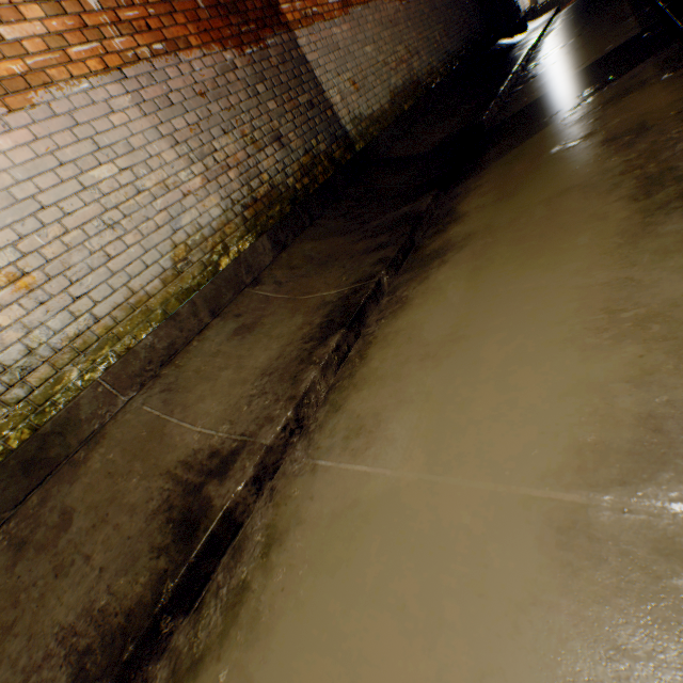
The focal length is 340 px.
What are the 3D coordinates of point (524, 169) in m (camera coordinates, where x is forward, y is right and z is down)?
(2.47, 1.32, -1.25)

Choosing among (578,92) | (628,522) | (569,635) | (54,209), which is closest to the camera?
(569,635)

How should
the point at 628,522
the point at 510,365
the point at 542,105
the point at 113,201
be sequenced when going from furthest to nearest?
the point at 542,105 > the point at 113,201 > the point at 510,365 > the point at 628,522

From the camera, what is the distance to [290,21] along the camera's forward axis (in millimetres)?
4262

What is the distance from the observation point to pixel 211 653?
3.39ft

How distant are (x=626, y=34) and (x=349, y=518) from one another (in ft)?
17.8

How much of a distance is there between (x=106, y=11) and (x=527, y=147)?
355 cm

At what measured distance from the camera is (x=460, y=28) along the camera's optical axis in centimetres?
880

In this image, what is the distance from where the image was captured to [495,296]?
59.9 inches

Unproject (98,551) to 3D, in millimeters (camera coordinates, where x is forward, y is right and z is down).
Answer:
(1563, -1112, 960)

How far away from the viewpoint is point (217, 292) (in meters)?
2.92

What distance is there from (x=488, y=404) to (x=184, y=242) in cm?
276

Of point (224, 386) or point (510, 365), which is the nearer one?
point (510, 365)

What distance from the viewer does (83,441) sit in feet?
7.05

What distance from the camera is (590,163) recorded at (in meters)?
1.92

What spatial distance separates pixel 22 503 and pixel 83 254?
1591 mm

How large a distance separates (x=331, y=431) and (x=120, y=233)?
7.52 ft

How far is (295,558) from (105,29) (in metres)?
3.95

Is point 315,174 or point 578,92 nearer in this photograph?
point 578,92

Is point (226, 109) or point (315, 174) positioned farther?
point (315, 174)

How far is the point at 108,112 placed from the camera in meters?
2.64

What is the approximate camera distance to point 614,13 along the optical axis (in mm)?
4969

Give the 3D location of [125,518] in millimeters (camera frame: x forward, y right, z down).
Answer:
(1655, -1047, 856)
